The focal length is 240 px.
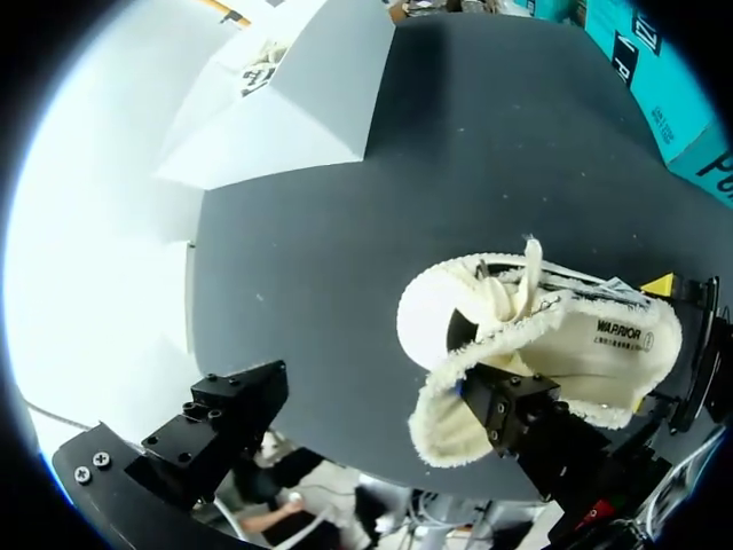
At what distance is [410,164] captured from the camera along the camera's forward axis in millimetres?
218

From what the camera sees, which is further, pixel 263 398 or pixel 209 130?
pixel 209 130

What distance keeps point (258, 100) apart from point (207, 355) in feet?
1.551

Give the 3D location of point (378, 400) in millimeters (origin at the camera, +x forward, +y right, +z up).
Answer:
(230, 5, -122)

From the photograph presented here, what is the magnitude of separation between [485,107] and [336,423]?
39.1cm

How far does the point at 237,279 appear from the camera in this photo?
0.335 m

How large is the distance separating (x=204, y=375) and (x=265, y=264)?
0.351 meters

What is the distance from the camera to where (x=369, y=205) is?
236 millimetres

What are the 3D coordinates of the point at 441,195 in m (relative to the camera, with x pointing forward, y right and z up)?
(0.205, 0.061, 0.079)

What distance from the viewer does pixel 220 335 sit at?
36.7cm

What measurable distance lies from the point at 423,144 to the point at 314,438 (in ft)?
1.230

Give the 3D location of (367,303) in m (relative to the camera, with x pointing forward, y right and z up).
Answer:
(0.236, -0.007, -0.020)

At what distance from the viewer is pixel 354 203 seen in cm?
24.4

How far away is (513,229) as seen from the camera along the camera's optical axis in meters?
0.177

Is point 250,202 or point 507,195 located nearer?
point 507,195

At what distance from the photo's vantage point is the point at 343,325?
0.248 meters

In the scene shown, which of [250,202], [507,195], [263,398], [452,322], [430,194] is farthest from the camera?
[250,202]

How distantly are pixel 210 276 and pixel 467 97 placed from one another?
490 mm

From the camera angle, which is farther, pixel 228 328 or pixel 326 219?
pixel 228 328

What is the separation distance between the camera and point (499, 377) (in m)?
0.078

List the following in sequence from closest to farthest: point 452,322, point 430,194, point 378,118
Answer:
point 452,322, point 430,194, point 378,118

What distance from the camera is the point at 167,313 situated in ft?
2.807

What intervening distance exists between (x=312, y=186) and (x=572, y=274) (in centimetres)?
28.7
